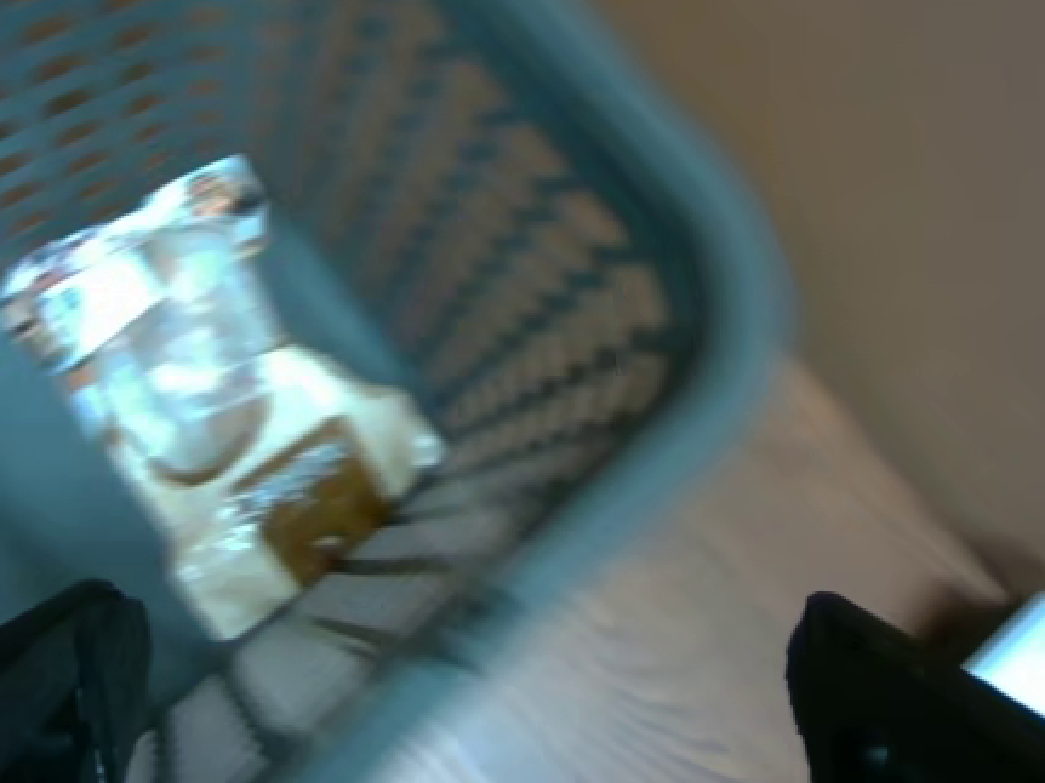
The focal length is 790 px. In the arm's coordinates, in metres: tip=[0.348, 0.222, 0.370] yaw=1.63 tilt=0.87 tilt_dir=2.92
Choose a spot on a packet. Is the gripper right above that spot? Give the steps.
Packet: pixel (267, 452)
Spot straight below the gripper: (256, 642)
Gap right in the picture ≈ -0.002 m
Gap up in the picture ≈ 0.091 m
Picture right, in the arm's axes = (cos(yaw), sin(yaw)) = (cos(1.63), sin(1.63)) = (-0.059, 0.998)
Picture up, in the arm's axes = (-sin(yaw), cos(yaw)) = (-0.998, -0.059)
Move = gap right * picture right + gap up * picture up = -0.002 * (-0.059, 0.998) + 0.091 * (-0.998, -0.059) = (-0.091, -0.007) m
Goal = tip + move = (0.348, 0.222) + (-0.091, -0.007) = (0.257, 0.215) m
Distance to move = sqrt((-0.091)^2 + (-0.007)^2) = 0.091 m
Lined up (within 0.02 m)? 0.091 >= 0.02, so no
